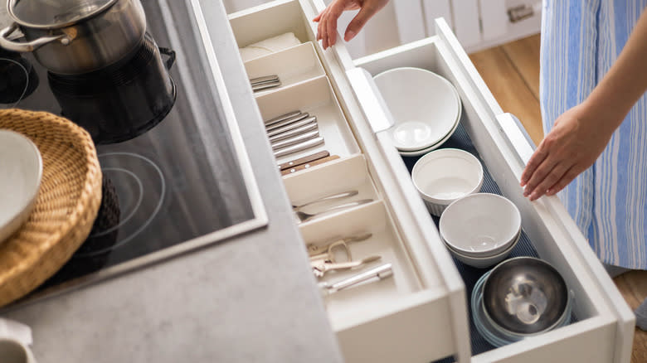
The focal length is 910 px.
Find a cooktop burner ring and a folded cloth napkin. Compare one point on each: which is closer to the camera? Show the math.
Cooktop burner ring: at (136, 204), depth ≈ 154.2 cm
Folded cloth napkin: at (269, 45), depth ≈ 219.3 cm
Depths: 154.2 < 219.3
Answer: cooktop burner ring
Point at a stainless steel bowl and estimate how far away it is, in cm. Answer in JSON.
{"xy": [525, 296], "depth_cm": 178.0}
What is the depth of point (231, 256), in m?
1.440
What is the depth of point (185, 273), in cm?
143.0
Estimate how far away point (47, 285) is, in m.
1.446
